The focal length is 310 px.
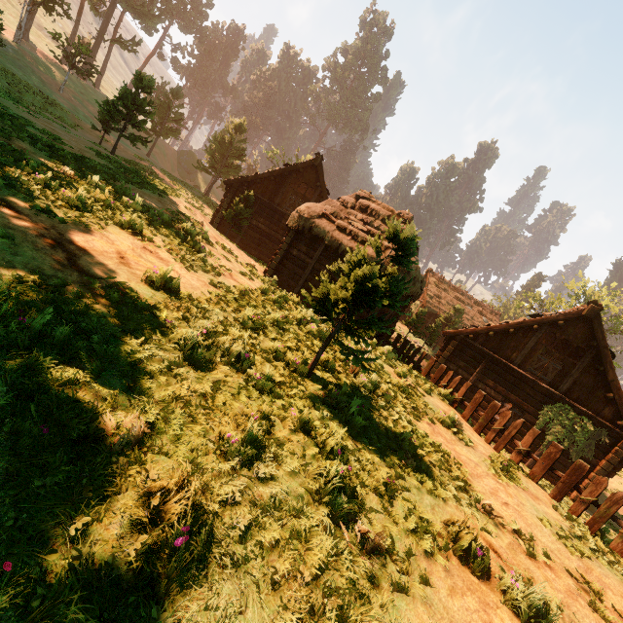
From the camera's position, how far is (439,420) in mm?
8430

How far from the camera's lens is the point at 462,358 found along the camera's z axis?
54.6 ft

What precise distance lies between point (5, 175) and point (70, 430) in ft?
23.8

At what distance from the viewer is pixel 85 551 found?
6.33 ft

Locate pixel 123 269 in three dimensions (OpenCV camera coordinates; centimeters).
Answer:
(-372, -84, 615)

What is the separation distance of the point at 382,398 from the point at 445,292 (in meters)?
37.5

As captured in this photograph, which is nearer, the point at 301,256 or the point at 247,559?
the point at 247,559

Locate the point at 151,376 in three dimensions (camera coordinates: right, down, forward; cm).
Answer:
(-196, 79, 381)

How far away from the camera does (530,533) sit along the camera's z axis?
5.46m

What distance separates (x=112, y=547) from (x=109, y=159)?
1928cm

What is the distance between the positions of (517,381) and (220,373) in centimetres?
1583

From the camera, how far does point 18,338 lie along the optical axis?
3045mm

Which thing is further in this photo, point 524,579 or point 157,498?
point 524,579

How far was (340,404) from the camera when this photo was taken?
5906mm

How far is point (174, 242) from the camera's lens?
9.80 meters

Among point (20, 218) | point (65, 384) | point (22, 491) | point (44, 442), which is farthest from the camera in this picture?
point (20, 218)

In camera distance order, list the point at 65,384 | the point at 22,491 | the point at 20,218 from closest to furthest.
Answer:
the point at 22,491 < the point at 65,384 < the point at 20,218

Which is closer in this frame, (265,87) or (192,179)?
(192,179)

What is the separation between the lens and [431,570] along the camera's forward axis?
3.54m

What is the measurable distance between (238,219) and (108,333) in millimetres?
18644

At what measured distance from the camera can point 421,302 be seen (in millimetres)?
39812

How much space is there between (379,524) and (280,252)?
13604 millimetres

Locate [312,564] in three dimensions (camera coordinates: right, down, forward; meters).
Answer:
(0.01, 2.28, 2.81)
